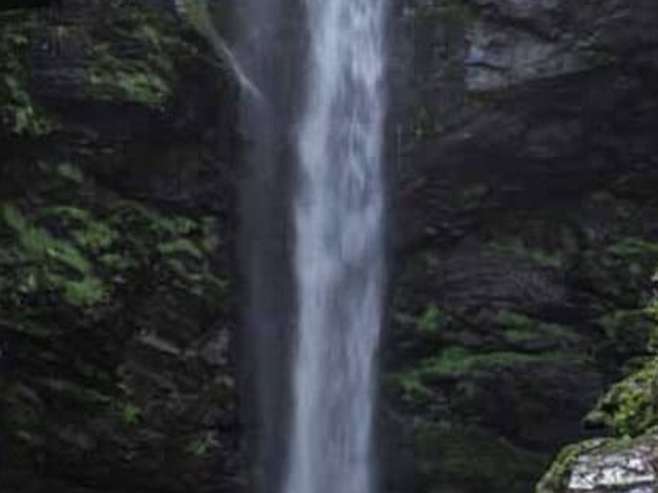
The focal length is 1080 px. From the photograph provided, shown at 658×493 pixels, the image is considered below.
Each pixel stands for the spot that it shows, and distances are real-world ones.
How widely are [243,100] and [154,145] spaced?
163 centimetres

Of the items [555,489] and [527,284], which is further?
[527,284]

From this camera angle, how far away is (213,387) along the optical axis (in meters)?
16.8

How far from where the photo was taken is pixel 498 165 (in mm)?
17593

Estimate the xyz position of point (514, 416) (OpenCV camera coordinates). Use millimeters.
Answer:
(3027, 2774, 17379)

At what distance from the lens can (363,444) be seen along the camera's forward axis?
17.5 meters

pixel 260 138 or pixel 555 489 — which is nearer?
pixel 555 489

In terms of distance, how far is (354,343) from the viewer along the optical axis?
17.8m

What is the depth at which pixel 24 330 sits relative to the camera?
15914 mm

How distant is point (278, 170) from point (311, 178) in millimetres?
555

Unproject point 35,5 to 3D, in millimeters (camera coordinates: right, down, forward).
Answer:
(-2559, -2117, 9909)

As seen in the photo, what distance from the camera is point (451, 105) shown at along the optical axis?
57.7ft

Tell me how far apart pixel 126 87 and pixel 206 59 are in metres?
1.33

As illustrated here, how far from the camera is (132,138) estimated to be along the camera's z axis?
1671 cm

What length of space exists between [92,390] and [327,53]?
667cm

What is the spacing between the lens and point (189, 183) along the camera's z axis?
56.2 feet

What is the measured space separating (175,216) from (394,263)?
366cm

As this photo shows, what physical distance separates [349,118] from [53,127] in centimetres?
469

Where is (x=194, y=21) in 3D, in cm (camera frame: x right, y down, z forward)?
(-203, -343, 1688)

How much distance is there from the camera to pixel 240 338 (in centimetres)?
1739
